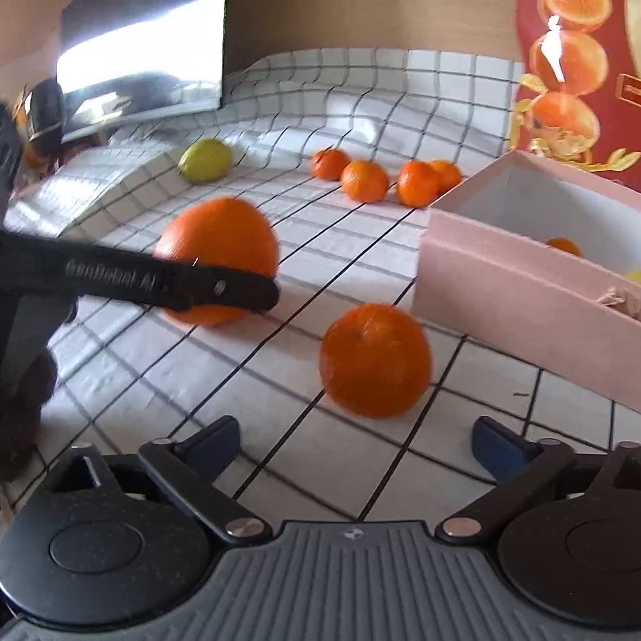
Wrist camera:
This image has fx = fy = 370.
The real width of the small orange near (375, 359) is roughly 4.5 centimeters.
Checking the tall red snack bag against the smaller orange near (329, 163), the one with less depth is the tall red snack bag.
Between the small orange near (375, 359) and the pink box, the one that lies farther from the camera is the pink box.
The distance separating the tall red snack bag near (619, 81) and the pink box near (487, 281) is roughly 25.4 centimeters.
